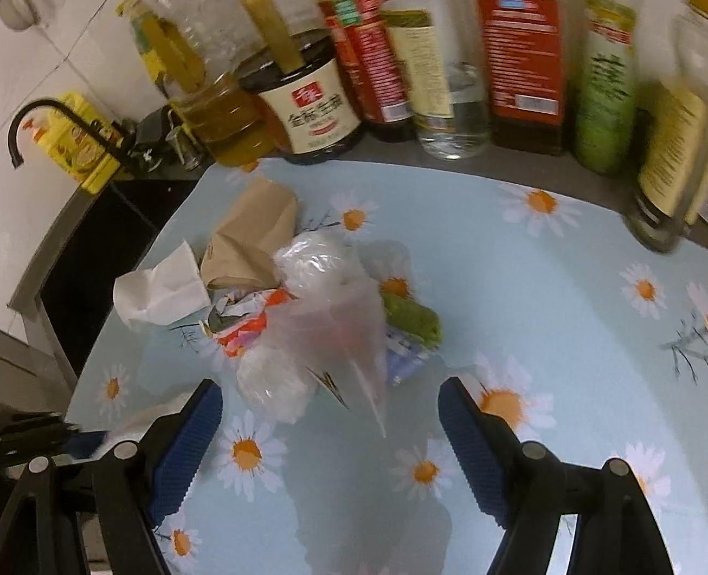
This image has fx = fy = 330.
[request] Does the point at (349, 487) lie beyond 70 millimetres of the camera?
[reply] yep
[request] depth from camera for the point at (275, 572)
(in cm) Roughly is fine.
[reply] It's about 15 centimetres away.
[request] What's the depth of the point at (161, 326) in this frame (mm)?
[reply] I'd estimate 279 millimetres.
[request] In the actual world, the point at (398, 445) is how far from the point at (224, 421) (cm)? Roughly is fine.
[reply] ~12 centimetres
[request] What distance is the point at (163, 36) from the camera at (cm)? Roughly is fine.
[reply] 21 centimetres from the camera.
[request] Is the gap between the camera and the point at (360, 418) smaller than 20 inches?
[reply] yep
